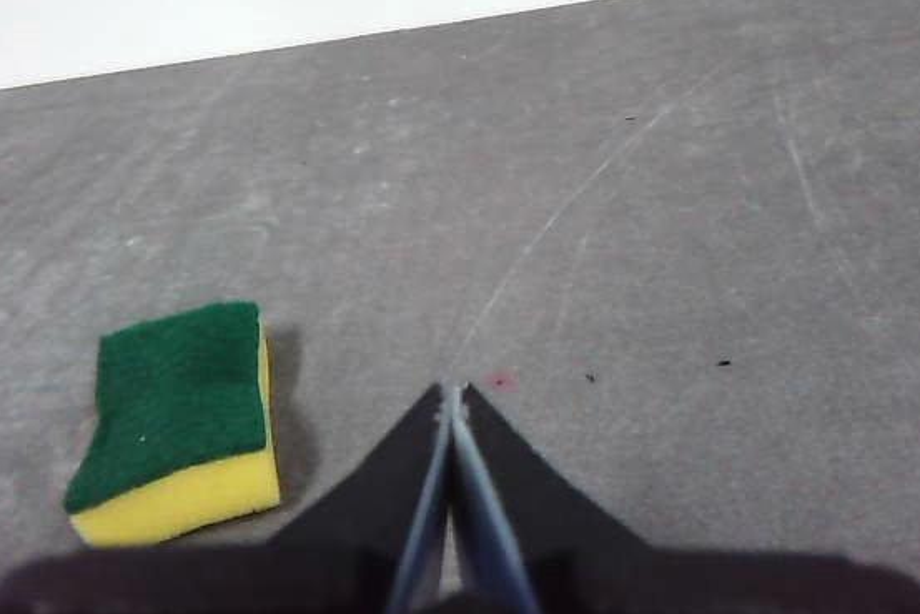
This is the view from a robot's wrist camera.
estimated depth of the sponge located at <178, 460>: 25.6 cm
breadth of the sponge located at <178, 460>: 6.7 cm
